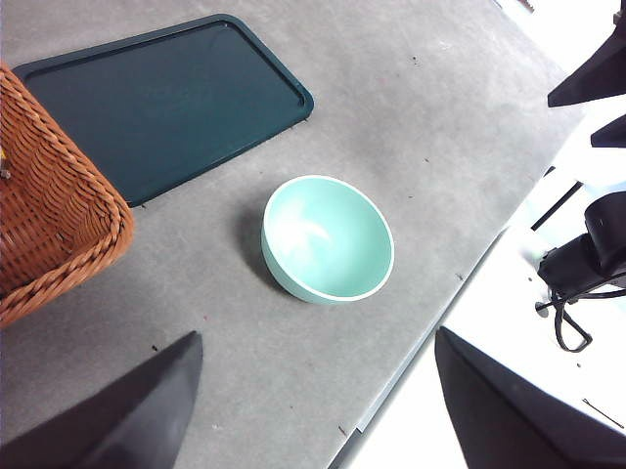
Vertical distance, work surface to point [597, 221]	9.5 centimeters
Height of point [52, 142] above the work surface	6.6 centimeters
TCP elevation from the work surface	24.0 centimeters
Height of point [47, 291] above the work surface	6.2 centimeters
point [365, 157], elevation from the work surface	0.0 centimeters
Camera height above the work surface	35.0 centimeters
